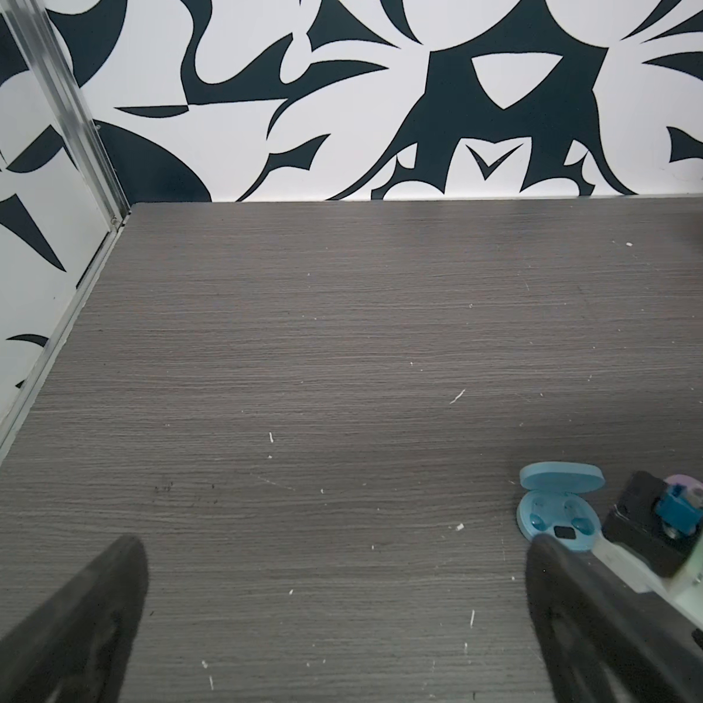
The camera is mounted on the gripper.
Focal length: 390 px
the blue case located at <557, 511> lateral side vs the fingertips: right
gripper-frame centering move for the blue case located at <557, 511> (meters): right: 0.178 and down: 0.161
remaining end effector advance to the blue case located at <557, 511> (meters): 0.151
